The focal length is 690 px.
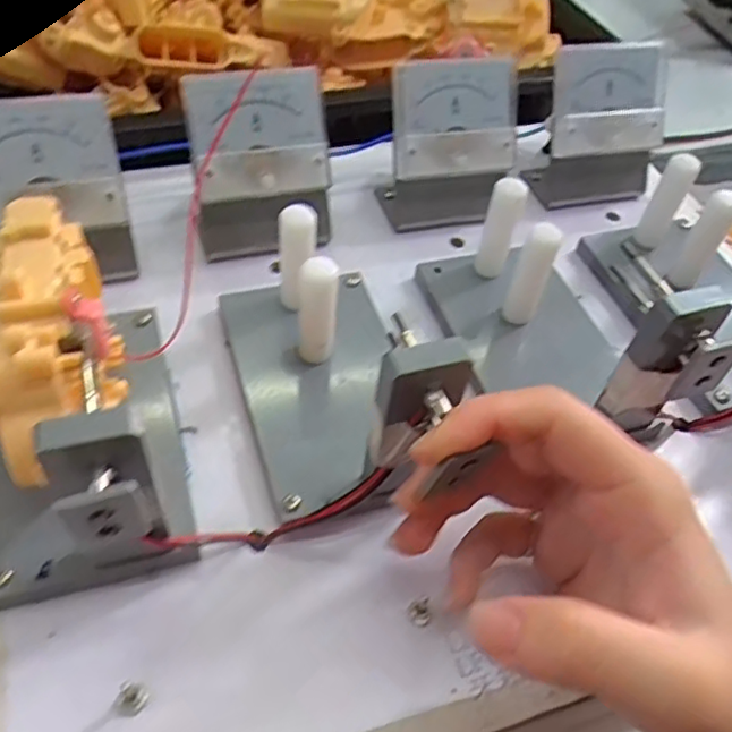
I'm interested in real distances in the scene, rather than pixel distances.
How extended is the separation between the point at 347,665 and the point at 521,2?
16.80 inches

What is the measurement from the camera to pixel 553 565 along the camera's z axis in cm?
23.6

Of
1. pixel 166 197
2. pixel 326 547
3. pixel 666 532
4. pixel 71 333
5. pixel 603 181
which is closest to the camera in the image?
pixel 666 532

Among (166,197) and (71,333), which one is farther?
(166,197)

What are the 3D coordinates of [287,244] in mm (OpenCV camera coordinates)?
(-34, -52, 294)

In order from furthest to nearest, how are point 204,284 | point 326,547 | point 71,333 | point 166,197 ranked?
1. point 166,197
2. point 204,284
3. point 326,547
4. point 71,333

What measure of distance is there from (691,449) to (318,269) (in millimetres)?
179

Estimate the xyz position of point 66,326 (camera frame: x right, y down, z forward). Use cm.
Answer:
(-9.1, -1.2, 21.1)

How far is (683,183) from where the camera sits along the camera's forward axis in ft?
1.095

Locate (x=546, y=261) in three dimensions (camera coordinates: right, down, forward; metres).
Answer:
(0.079, -0.046, 0.302)

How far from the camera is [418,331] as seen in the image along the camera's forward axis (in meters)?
0.332

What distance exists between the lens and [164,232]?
356mm

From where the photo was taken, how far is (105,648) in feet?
0.743

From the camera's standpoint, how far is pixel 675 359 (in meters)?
0.246

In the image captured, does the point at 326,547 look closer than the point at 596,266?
Yes

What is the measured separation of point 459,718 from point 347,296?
0.620ft

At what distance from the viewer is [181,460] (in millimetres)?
274

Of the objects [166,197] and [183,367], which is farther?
[166,197]

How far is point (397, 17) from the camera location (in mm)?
470

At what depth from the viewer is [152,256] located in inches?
13.72

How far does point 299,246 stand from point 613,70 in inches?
8.04

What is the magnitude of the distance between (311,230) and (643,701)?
206mm

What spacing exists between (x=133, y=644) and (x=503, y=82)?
0.300 meters
